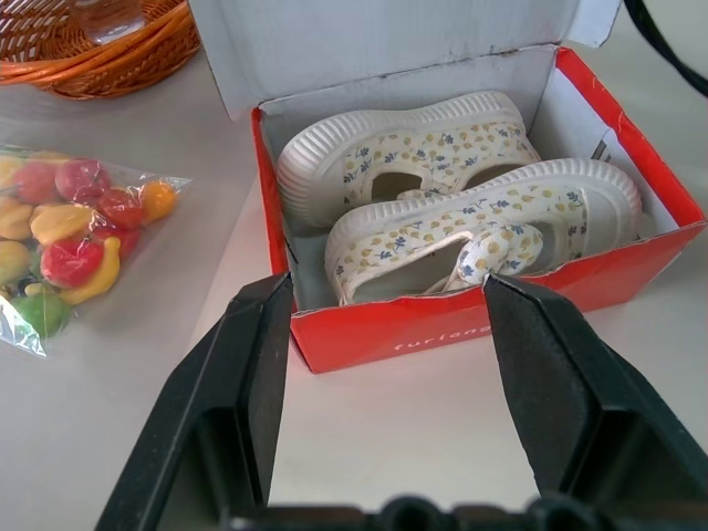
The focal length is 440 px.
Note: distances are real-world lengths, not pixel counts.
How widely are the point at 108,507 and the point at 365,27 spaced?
236 millimetres

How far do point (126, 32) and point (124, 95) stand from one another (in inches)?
2.17

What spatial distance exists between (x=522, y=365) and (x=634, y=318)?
19.6 cm

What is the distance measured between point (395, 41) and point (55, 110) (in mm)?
331

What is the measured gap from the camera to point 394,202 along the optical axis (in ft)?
0.70

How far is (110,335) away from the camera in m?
0.28

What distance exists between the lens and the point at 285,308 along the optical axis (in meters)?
0.09

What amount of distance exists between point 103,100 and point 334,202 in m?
0.29

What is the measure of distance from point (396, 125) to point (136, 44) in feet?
0.72

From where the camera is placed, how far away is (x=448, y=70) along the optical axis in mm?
253

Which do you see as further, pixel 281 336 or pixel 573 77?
pixel 573 77

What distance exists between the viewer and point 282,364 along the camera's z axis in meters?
0.09

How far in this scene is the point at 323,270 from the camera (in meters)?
0.26

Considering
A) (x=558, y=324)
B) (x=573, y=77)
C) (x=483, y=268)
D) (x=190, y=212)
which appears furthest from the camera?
(x=190, y=212)

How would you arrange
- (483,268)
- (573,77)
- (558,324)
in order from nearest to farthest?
(558,324)
(483,268)
(573,77)

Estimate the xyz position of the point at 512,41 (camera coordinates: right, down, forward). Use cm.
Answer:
(9.0, -13.0, 24.5)

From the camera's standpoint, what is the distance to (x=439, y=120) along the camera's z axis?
0.821ft

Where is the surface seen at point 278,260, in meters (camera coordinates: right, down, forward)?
(-0.036, -0.004, 0.206)

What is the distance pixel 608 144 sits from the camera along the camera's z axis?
0.23m

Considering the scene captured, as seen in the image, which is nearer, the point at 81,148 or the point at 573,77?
the point at 573,77

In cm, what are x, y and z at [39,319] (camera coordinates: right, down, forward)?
(-18.7, 3.0, 25.3)

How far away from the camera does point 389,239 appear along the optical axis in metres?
0.20

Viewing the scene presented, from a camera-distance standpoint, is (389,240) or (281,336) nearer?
(281,336)
